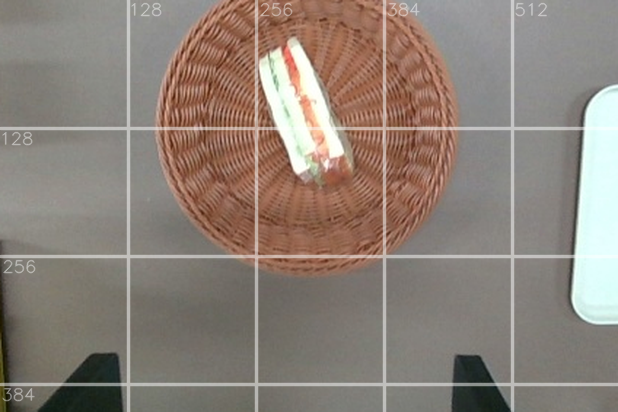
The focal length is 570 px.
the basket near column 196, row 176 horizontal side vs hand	left
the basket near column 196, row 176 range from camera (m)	0.581
